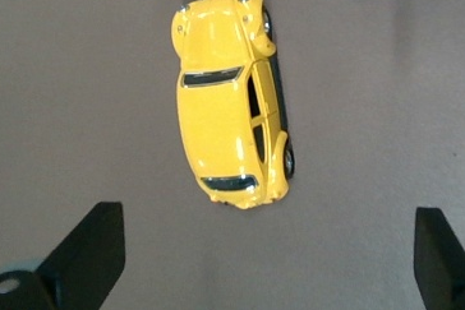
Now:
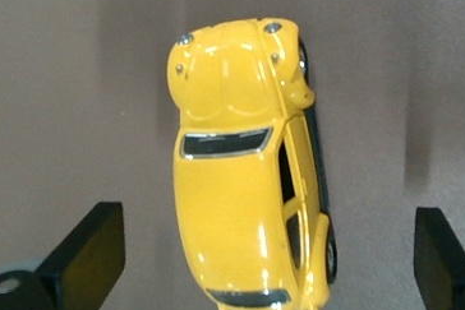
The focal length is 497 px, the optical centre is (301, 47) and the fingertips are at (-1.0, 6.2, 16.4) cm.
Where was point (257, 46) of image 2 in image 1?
[233, 12]
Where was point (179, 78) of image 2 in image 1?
[180, 35]
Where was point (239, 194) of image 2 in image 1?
[220, 109]
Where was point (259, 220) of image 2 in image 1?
[236, 128]
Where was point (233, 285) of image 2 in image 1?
[218, 173]
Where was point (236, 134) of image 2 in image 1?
[219, 71]
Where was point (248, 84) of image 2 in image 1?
[227, 38]
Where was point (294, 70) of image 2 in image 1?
[258, 28]
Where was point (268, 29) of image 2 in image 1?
[241, 0]
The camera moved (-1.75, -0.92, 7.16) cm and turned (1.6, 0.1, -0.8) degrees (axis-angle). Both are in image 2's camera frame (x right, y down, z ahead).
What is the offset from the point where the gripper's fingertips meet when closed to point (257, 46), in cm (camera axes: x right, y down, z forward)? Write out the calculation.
In image 1: (233, 12)
Lens distortion: small
With the camera's turn undone = (233, 12) rotated by (-1.6, -0.1, 0.8) degrees = (233, 25)
Disparity in x = 233 - 257 = -24 px
Pixels from centre = 233 - 301 = -68 px
Depth = (focal length × move right - pixels from centre × move ahead) / disparity = (497 × (-1.75) - (-68) × 7.16) / (-24) = (-869.75 - (-486.88)) / (-24) = -382.87 / (-24) = 16.0 cm
Right of the camera = (x - centre x) × depth / focal length = (257 - 301) × 16.0 / 497 = -1.4 cm
Down from the camera = (y - centre y) × depth / focal length = (46 - 47) × 16.0 / 497 = 0.0 cm
Offset = (right, down, depth) - fingertips = (-1.4, 0.0, 16.0) - (-1.0, 6.2, 16.4) = (-0.4, -6.2, -0.4) cm
Between the fingers? no
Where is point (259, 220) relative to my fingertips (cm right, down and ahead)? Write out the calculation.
In image 1: (236, 128)
Lens distortion: small
With the camera's turn undone = (236, 128) rotated by (-1.6, -0.1, 0.8) degrees = (234, 141)
Disparity in y = 141 - 220 = -79 px
Pixels from centre = 141 - 47 = 94 px
Depth = (focal length × move down - pixels from centre × move ahead) / disparity = (497 × (-0.92) - 94 × 7.16) / (-79) = (-457.24 - 673.04) / (-79) = -1130.28 / (-79) = 14.3 cm
Right of the camera = (x - centre x) × depth / focal length = (259 - 301) × 14.3 / 497 = -1.2 cm
Down from the camera = (y - centre y) × depth / focal length = (220 - 47) × 14.3 / 497 = 5.0 cm
Offset = (right, down, depth) - fingertips = (-1.2, 5.0, 14.3) - (-1.0, 6.2, 16.4) = (-0.2, -1.2, -2.1) cm
Between the fingers? maybe
